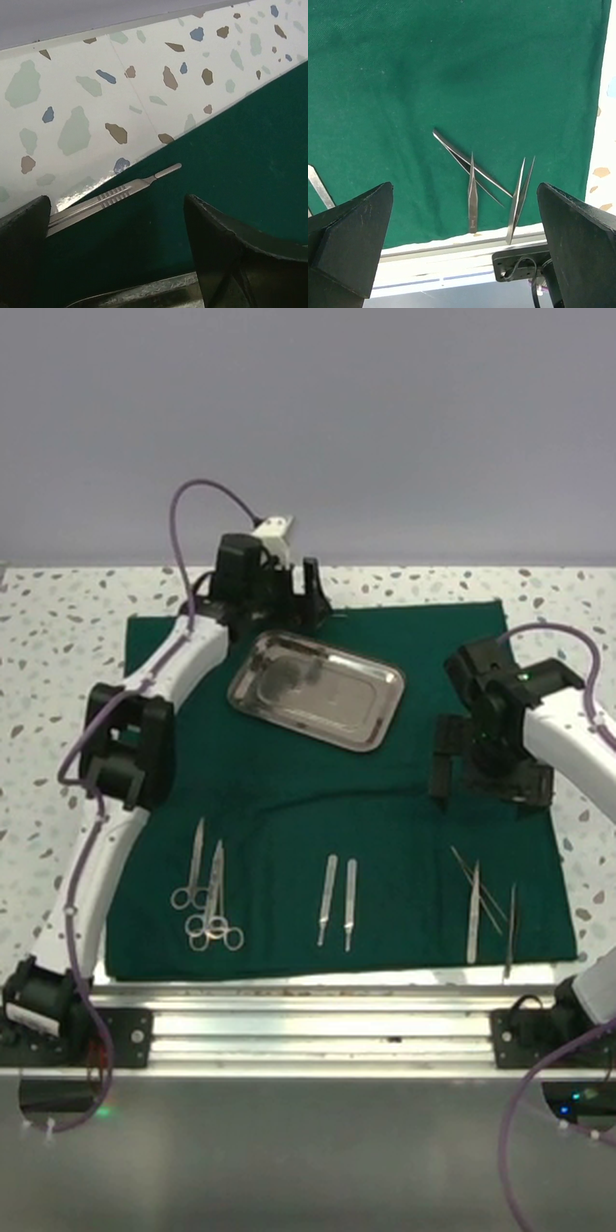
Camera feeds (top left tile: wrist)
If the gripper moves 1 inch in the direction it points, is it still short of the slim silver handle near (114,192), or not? nope
